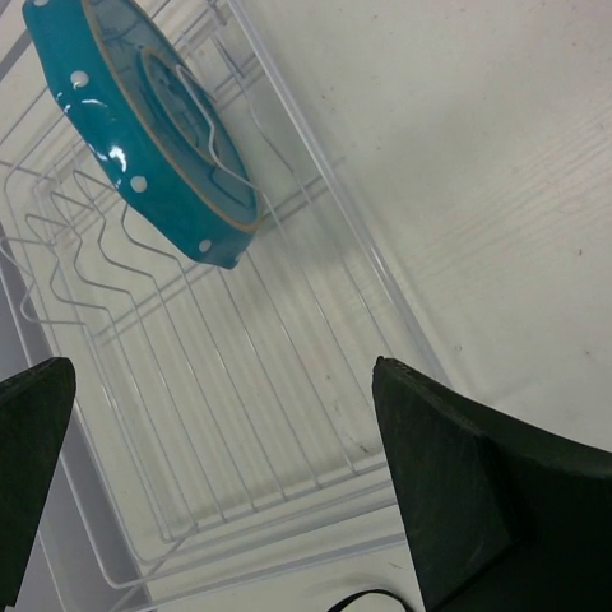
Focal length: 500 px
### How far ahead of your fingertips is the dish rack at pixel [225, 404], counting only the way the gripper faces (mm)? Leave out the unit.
115

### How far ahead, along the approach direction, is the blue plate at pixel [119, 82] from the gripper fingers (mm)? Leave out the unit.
136

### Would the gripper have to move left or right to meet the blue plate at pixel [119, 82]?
left

